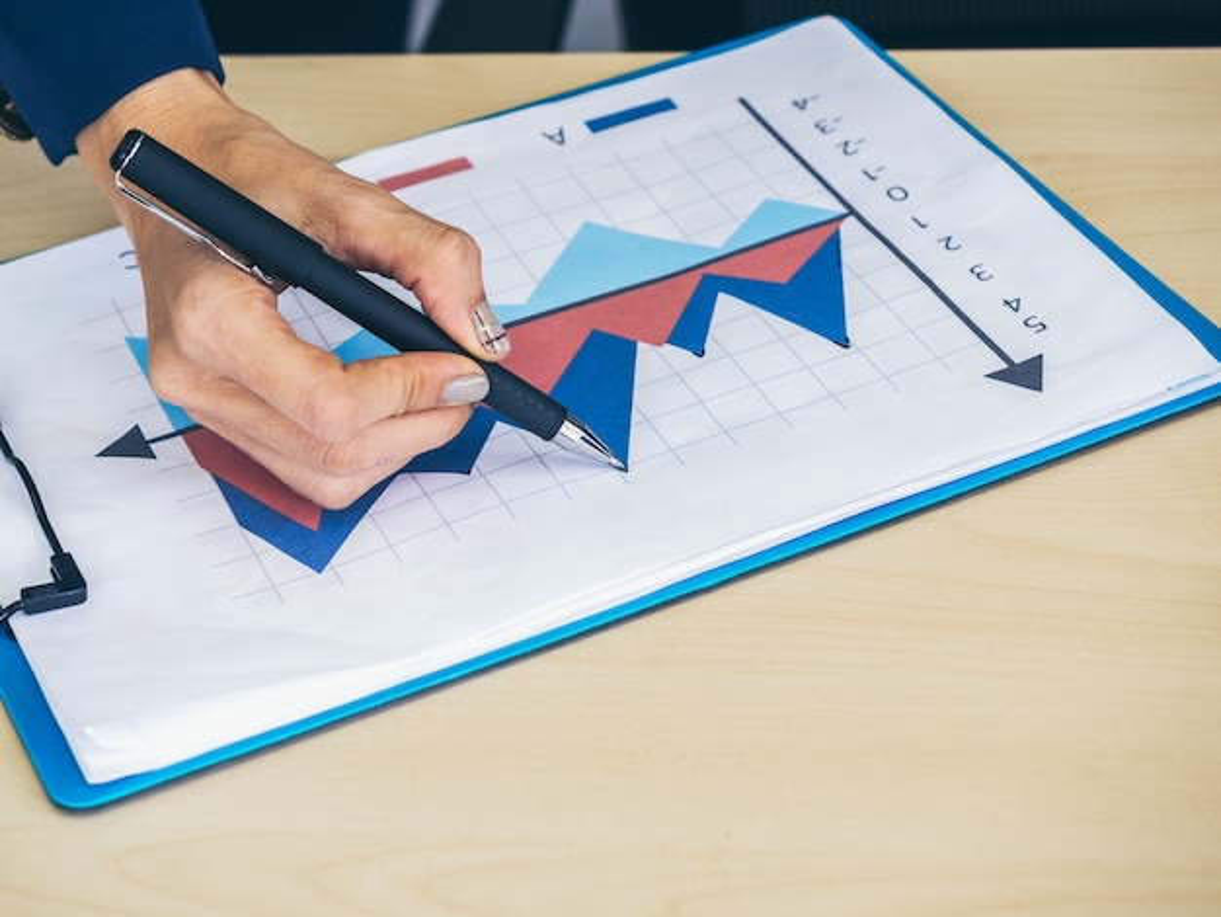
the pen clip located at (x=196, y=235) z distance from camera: 44 cm
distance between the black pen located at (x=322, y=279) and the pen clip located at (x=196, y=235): 3 cm
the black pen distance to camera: 44 cm
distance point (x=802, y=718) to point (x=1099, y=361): 12 cm
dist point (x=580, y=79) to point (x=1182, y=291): 18 cm
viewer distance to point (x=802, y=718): 42 cm
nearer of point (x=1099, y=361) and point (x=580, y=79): Point (x=1099, y=361)
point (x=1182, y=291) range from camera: 51 cm
